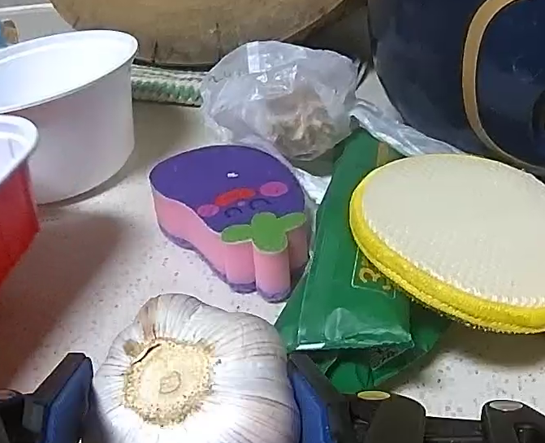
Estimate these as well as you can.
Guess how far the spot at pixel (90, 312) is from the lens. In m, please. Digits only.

0.291

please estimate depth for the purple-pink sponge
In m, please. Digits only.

0.295

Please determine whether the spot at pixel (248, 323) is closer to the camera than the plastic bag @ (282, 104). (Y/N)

Y

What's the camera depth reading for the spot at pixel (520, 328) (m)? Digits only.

0.206

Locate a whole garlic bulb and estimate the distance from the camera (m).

(192, 405), 0.115 m

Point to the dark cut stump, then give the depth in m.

not in this picture

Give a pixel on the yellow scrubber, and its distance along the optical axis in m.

(469, 242), 0.228 m

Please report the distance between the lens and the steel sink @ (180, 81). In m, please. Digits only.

not in the image

